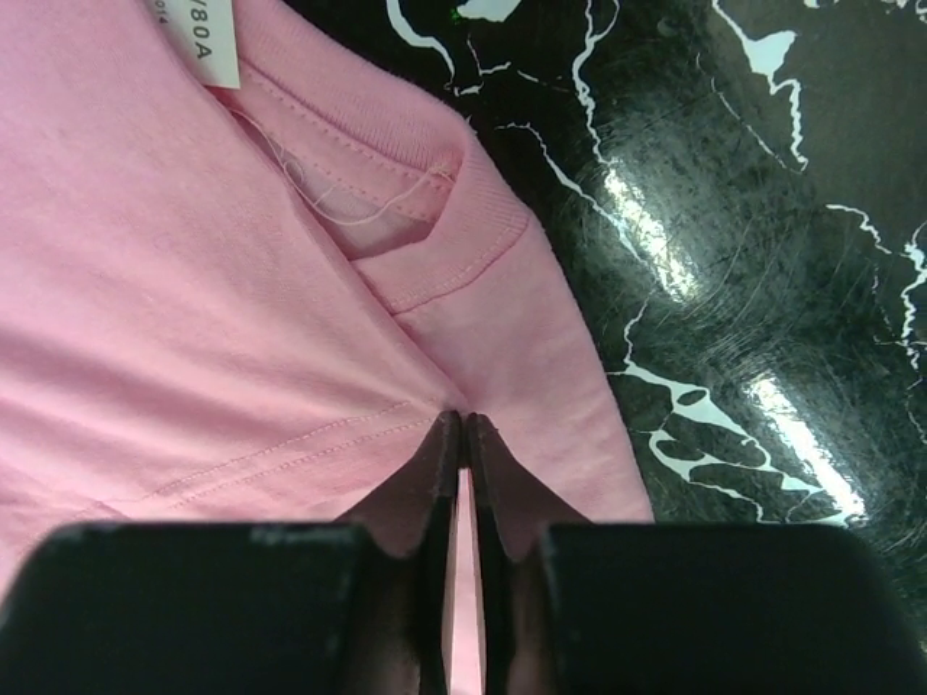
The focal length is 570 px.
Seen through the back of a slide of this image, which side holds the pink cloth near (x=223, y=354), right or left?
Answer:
Right.
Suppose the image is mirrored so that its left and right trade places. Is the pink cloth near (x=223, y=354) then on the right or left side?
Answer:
Right.
